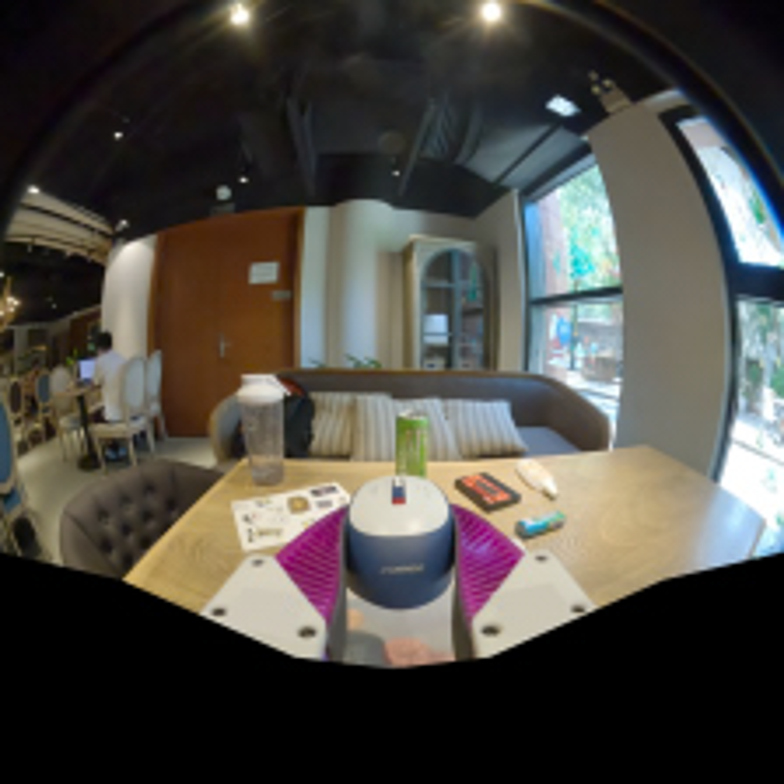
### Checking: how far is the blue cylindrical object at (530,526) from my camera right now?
396 millimeters

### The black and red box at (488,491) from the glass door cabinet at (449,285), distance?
2526 millimeters

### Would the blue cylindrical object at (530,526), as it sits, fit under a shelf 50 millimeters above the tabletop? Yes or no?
Yes

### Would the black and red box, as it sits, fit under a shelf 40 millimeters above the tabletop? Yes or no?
Yes

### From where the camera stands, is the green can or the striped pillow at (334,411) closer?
The green can

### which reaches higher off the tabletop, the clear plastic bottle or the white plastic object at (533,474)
The clear plastic bottle

